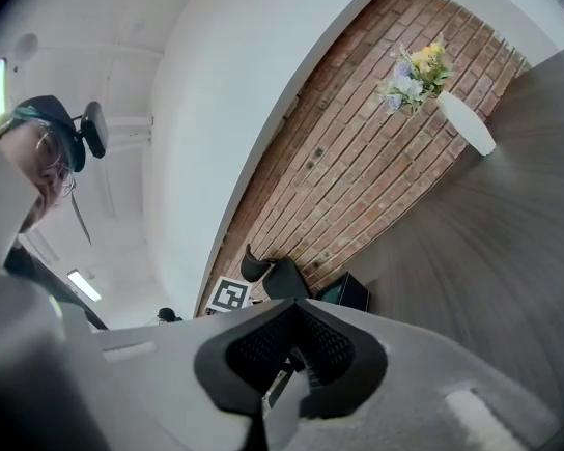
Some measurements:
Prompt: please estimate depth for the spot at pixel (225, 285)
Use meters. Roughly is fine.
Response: 0.26 meters

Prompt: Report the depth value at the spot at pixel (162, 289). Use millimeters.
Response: 3239 millimeters

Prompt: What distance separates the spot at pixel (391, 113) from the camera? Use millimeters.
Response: 420 millimeters

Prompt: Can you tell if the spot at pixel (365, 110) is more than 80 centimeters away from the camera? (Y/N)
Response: N

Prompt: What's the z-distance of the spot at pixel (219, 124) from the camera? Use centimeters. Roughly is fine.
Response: 69 centimeters

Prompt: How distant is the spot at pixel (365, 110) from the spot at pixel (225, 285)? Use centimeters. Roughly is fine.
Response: 71 centimeters

